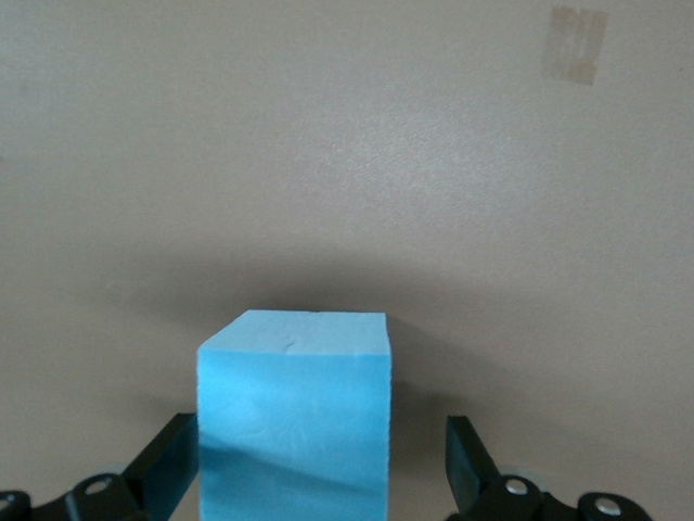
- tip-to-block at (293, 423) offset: Left: 0.7 centimetres / up: 1.8 centimetres / back: 3.7 centimetres.
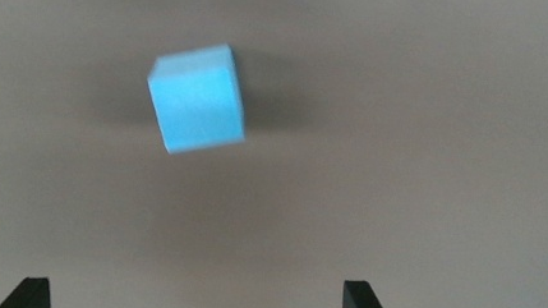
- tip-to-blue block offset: Left: 1.5 centimetres / up: 4.7 centimetres / forward: 21.3 centimetres.
